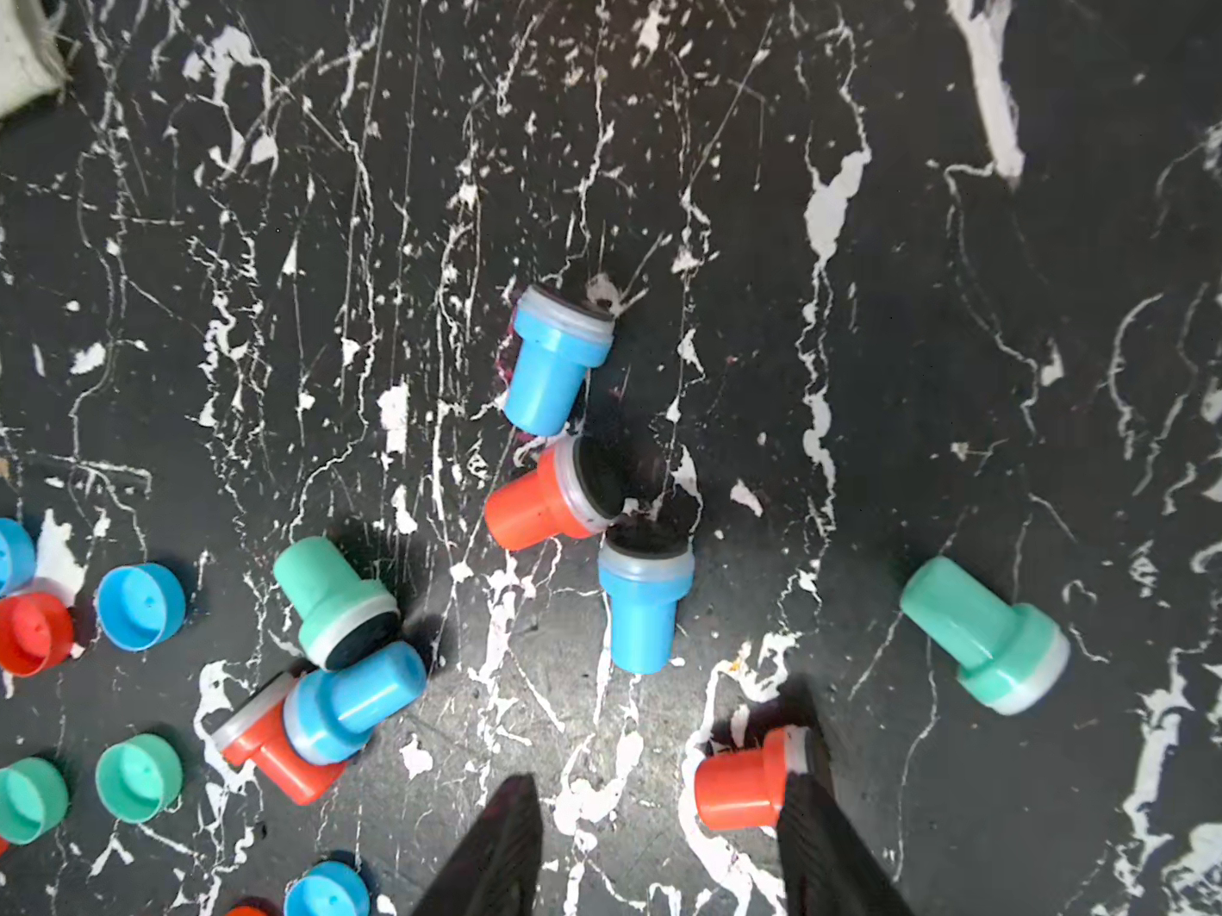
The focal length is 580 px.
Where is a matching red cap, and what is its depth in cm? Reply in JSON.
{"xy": [30, 633], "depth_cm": 20.5}
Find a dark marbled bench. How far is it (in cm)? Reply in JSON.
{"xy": [1114, 220], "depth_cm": 15.1}
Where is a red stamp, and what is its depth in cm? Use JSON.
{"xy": [744, 778], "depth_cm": 15.9}
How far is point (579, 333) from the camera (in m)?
0.148
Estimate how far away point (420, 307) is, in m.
0.179
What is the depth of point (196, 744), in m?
0.201
